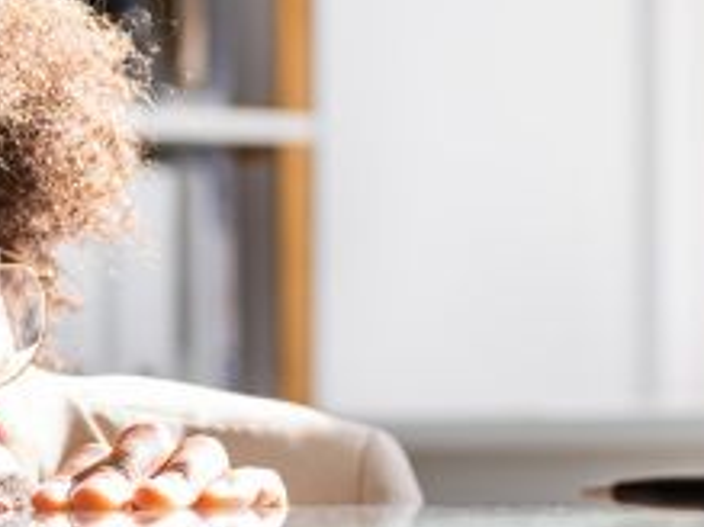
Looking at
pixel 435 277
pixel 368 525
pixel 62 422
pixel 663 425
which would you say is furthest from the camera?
pixel 435 277

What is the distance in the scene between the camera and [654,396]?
3410 mm

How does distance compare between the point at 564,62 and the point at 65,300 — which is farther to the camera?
the point at 564,62

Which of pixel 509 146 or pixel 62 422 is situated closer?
pixel 62 422

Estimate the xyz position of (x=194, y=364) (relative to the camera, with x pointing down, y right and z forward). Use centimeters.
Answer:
(11, -17, 297)

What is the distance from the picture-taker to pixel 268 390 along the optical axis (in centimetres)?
303

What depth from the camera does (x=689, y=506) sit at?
0.74 meters

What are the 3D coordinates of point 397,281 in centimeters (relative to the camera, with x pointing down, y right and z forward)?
(2, 5, 326)

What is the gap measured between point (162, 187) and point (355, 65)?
0.36 m

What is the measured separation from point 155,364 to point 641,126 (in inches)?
31.3

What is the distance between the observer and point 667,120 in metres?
3.40

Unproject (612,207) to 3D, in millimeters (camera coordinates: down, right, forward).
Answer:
(-69, 320, 3399)

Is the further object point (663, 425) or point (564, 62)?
point (564, 62)

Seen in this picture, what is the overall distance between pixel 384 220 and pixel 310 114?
0.22 metres

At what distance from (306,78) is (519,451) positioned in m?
0.72

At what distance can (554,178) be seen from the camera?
3372 mm

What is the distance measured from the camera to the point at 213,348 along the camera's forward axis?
2985 mm

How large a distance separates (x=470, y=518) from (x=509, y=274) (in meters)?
2.76

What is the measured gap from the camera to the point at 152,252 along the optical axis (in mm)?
2811

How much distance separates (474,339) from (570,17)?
1.35ft

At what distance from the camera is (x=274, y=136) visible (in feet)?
9.99

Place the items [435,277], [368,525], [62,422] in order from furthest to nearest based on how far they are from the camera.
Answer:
[435,277] > [62,422] > [368,525]

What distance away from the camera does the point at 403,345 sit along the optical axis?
3.28 meters
